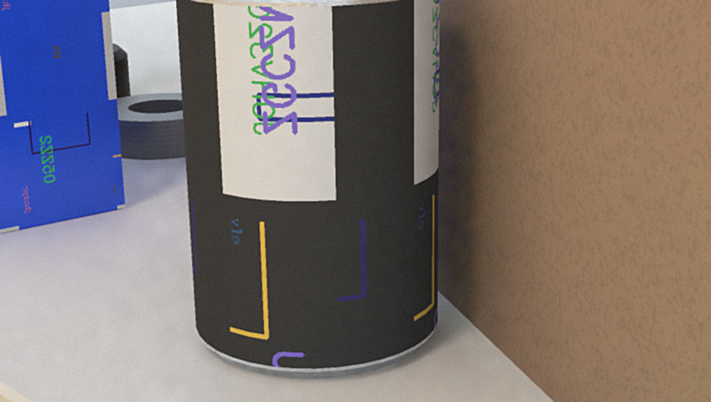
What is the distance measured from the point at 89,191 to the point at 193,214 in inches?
5.94

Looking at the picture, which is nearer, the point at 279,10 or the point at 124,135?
the point at 279,10

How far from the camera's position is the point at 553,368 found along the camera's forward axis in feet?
1.01

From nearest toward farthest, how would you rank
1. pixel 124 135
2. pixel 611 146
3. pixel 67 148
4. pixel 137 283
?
1. pixel 611 146
2. pixel 137 283
3. pixel 67 148
4. pixel 124 135

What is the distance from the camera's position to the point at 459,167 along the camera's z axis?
1.169 ft

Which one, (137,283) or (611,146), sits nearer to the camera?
(611,146)

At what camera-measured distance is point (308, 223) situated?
1.005 feet

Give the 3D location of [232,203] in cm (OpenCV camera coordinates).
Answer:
(-3.3, 0.1, 31.1)

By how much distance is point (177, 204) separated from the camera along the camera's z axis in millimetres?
483

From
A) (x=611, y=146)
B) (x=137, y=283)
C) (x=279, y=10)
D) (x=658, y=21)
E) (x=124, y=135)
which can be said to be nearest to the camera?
(x=658, y=21)

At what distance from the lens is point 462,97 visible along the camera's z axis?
348 millimetres

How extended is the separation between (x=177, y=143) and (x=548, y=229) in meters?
0.29

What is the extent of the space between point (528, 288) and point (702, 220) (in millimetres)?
89

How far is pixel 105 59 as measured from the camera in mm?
457

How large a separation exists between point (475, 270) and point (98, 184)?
18.5 cm

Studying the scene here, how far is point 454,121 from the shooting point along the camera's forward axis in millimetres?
356

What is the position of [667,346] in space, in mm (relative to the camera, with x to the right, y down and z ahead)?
(68, 32, 251)

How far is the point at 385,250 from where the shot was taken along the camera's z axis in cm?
31.5

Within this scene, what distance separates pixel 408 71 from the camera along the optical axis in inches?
12.06

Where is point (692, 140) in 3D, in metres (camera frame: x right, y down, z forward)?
(0.068, -0.012, 0.234)

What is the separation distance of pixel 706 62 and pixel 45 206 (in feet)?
0.99

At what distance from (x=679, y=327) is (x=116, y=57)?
45.2 cm

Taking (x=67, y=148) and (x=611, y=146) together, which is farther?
(x=67, y=148)
